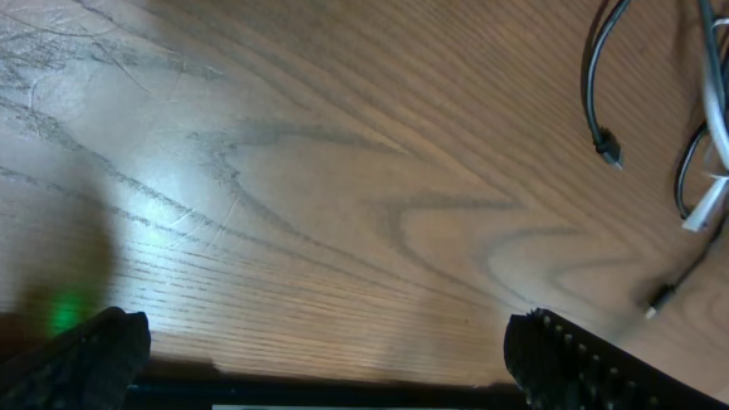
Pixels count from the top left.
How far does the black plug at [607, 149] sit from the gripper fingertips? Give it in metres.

0.266 m

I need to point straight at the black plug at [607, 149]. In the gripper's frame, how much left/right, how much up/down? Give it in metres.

0.187 m to the right, 0.024 m down

